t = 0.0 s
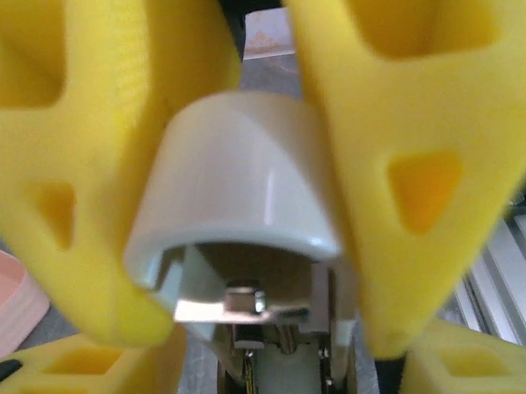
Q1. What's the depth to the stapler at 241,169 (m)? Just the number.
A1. 0.030

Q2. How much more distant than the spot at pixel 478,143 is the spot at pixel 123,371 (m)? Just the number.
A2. 0.037

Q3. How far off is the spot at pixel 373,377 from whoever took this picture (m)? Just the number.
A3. 0.232

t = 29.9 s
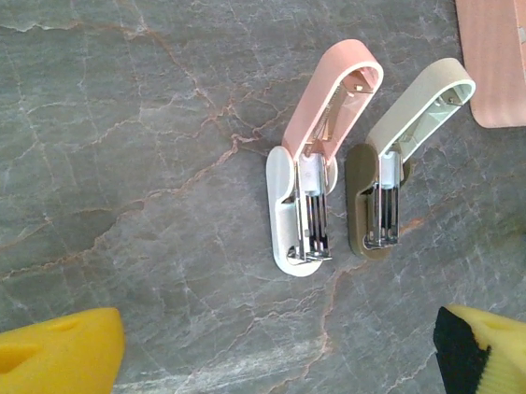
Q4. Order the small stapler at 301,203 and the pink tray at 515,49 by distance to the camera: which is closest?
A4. small stapler

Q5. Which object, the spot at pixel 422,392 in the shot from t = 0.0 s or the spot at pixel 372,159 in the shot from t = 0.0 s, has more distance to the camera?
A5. spot at pixel 422,392 in the shot from t = 0.0 s

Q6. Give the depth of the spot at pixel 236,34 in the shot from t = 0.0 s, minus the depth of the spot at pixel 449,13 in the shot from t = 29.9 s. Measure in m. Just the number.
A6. -0.175

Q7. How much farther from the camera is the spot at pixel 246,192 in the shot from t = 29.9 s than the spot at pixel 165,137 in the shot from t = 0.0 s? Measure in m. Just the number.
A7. 0.149

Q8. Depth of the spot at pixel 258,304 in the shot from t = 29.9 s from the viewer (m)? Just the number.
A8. 0.185

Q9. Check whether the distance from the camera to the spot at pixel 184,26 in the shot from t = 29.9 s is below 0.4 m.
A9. Yep

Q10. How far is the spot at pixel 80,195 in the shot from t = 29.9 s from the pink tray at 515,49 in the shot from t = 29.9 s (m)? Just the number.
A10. 0.261

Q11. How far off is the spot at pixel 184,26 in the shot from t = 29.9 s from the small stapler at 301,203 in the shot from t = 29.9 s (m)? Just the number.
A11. 0.102

